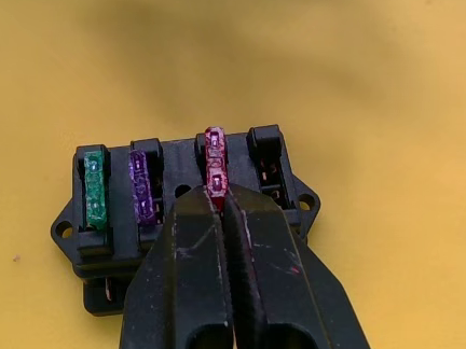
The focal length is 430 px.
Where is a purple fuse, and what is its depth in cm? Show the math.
Location: (142, 186)
Opposite edges: (136, 149), (147, 225)
Span in pixels = √((147 - 136)² + (225 - 149)²) = 77 px
True span ≈ 2.3 cm
Distance = focal length × true span / span in pixels = 430 × 2.3 / 77 = 12.8 cm
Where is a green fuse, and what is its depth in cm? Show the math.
Location: (94, 191)
Opposite edges: (93, 151), (96, 230)
Span in pixels = √((96 - 93)² + (230 - 151)²) = 79 px
True span ≈ 2.4 cm
Distance = focal length × true span / span in pixels = 430 × 2.4 / 79 = 13.1 cm
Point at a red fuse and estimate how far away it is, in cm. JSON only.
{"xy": [213, 155], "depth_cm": 11.1}
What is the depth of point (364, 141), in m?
0.149
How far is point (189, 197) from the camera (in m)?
0.089
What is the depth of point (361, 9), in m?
0.181
